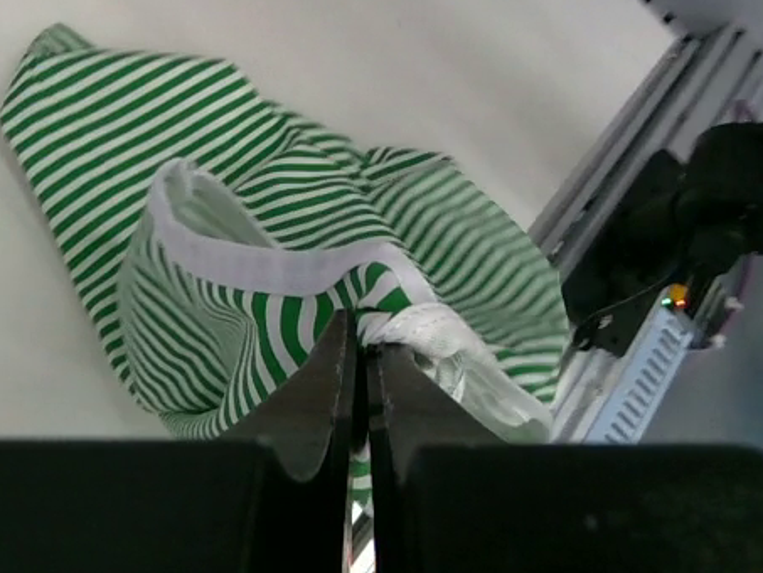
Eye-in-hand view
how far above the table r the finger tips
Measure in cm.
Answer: 27.3
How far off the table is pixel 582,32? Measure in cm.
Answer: 0.0
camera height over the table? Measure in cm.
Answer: 41.2
